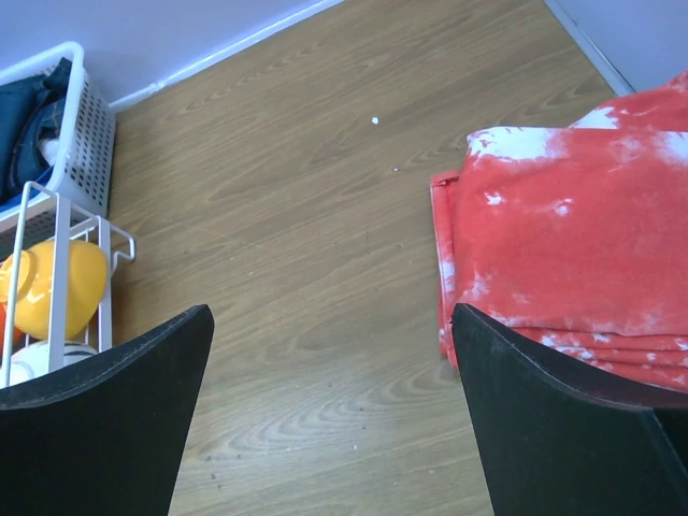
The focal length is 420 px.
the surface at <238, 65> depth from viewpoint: 0.60 m
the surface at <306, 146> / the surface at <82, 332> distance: 0.32 m
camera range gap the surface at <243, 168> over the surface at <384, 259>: 0.10 m
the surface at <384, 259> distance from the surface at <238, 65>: 0.38 m
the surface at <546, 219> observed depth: 0.32 m
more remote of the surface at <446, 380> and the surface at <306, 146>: the surface at <306, 146>
